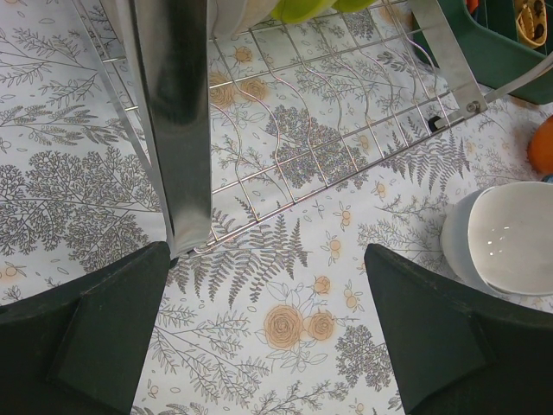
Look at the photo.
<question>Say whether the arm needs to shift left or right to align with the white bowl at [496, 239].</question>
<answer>right</answer>
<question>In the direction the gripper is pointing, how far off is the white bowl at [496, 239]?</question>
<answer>13.9 cm</answer>
